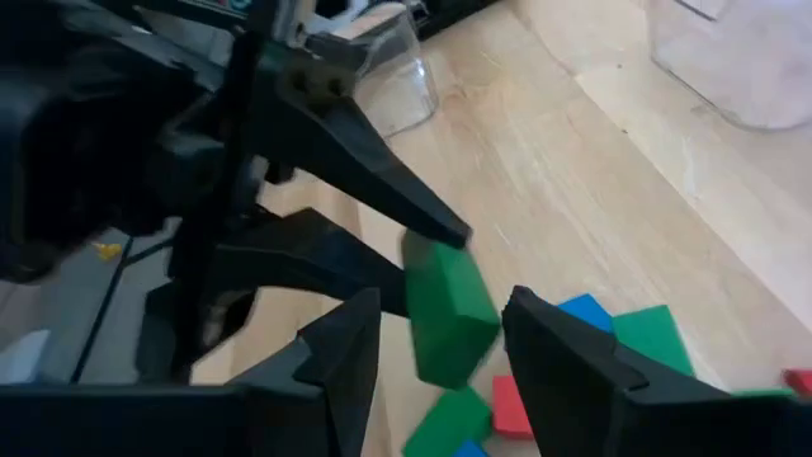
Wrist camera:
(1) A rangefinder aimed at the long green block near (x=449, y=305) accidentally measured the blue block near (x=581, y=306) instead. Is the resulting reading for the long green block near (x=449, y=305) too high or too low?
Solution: Too high.
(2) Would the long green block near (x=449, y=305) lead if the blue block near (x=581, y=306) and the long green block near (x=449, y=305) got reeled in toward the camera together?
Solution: Yes.
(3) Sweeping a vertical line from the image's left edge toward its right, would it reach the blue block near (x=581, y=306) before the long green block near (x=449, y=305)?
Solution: No.
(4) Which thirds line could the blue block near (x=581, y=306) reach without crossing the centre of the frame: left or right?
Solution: Right.
